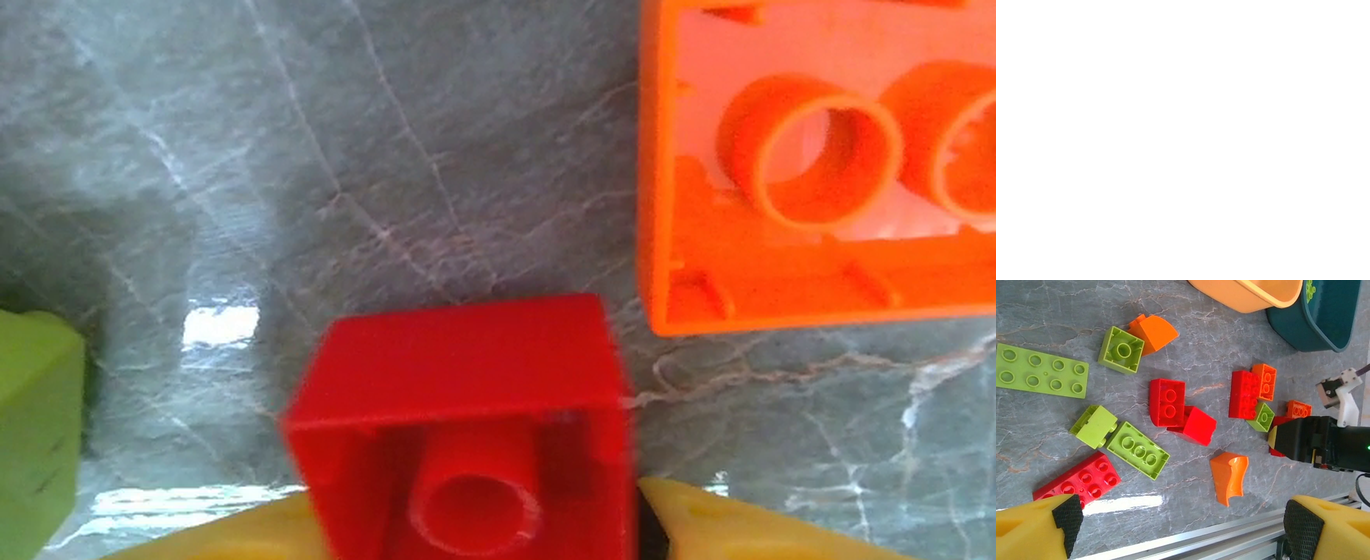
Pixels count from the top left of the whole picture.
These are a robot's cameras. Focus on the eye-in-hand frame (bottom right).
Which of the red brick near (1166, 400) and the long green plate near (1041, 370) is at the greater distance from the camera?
It's the red brick.
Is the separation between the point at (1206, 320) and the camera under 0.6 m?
yes
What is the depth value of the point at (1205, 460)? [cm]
29.8 cm from the camera.
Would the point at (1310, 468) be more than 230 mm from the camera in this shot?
yes
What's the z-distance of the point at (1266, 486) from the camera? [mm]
I'd say 378 mm.
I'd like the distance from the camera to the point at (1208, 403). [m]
Maybe 0.294 m.
